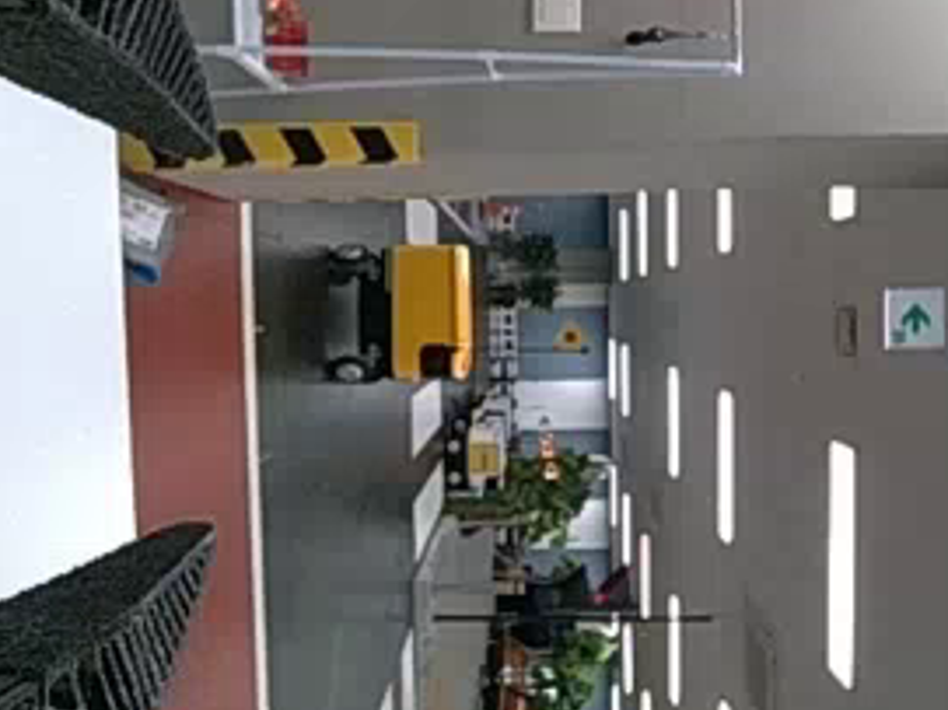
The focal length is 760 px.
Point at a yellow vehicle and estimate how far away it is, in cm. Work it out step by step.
Pixel: (414, 281)
Opposite edges: (400, 246), (400, 379)
Size in the image = 379 - 246 = 133 px
Real size ≈ 70.8 cm
Depth = focal length × real size / size in the image = 760 × 70.8 / 133 = 404.6 cm
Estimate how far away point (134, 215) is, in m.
1.85
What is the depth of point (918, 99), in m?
1.88
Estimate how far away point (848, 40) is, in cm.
188.3
